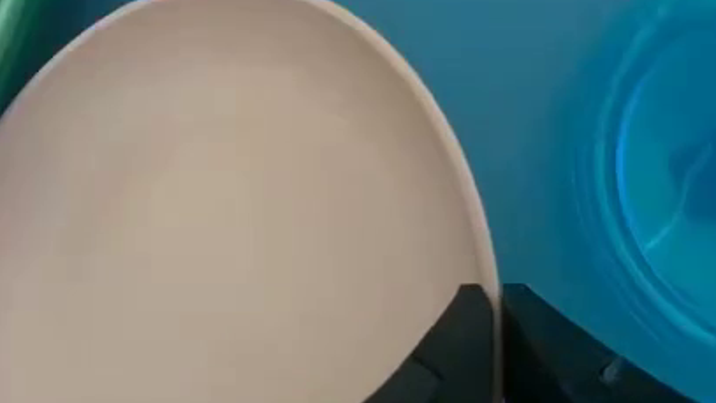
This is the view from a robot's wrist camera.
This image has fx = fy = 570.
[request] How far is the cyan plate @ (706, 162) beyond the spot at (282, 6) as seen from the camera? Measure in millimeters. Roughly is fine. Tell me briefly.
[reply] 31mm farther.
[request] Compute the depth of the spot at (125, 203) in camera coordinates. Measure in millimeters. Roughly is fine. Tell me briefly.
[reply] 172mm or so.
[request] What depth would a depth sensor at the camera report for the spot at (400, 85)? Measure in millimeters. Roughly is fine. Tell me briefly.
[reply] Depth: 129mm.
